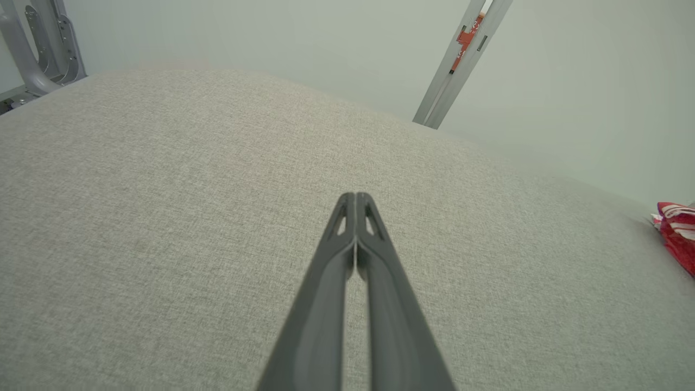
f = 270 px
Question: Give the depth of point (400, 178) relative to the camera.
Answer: roughly 0.287 metres

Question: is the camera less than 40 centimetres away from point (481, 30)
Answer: no

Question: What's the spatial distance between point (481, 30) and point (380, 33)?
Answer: roughly 0.228 metres

